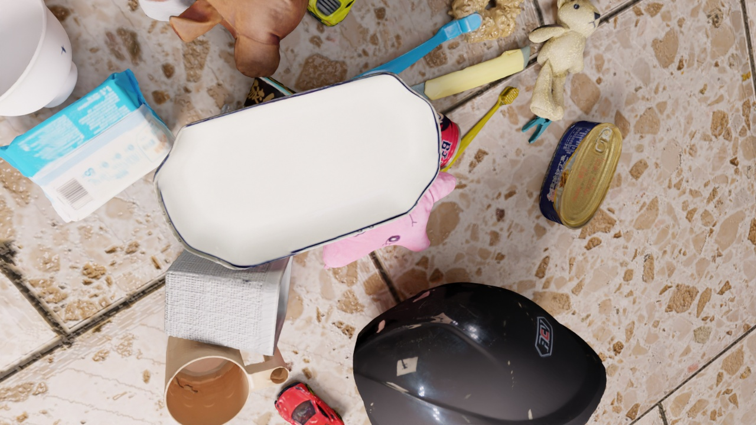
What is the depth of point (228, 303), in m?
0.524
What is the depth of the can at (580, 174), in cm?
73.9
